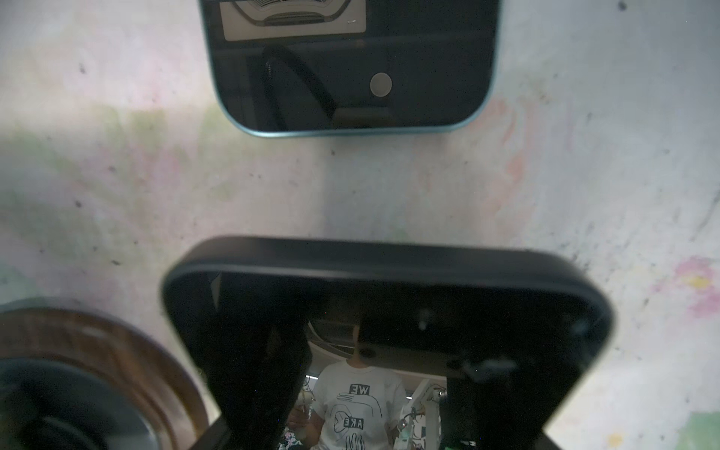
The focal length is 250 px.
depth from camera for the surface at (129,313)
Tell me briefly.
The surface at (129,313) is at a depth of 3.5 in.
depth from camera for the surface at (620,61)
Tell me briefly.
The surface at (620,61) is at a depth of 2.8 in.
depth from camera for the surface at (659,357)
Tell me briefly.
The surface at (659,357) is at a depth of 3.9 in.
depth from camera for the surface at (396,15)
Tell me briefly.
The surface at (396,15) is at a depth of 2.4 in.
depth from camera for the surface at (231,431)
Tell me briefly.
The surface at (231,431) is at a depth of 2.5 in.
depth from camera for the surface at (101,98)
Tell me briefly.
The surface at (101,98) is at a depth of 2.7 in.
